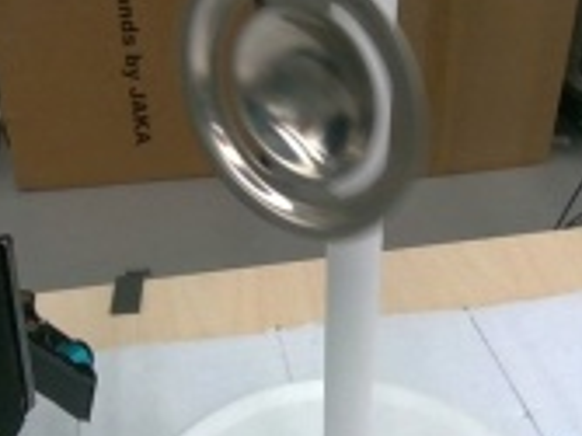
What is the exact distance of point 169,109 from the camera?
6.277ft

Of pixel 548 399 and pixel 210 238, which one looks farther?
pixel 210 238

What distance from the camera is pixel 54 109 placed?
1.860m

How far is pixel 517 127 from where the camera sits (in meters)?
2.002

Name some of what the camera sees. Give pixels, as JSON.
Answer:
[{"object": "ladle bowl", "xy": [308, 113]}]

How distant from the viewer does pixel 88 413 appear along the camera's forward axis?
34.6 cm

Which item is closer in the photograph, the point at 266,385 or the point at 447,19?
the point at 266,385

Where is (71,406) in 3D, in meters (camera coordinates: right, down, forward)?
(-0.100, 0.086, 0.345)

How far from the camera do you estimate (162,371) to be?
464 mm

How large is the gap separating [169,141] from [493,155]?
0.859 m

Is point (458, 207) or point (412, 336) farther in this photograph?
point (458, 207)

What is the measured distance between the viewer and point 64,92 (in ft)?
6.054

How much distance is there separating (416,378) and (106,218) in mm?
1493

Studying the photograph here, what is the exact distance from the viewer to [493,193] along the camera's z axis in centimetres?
192.7

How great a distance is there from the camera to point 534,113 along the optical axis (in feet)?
6.545

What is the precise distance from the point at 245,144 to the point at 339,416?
5.36 inches

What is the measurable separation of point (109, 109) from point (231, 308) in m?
1.446

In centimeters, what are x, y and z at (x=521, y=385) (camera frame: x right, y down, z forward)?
(13.7, 10.0, 44.7)
